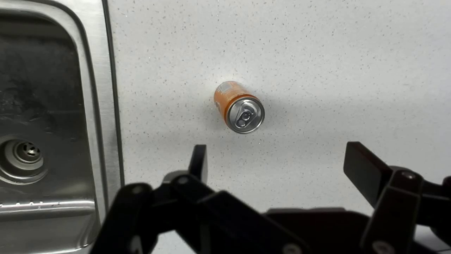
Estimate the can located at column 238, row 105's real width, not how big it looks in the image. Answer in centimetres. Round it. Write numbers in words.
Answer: five centimetres
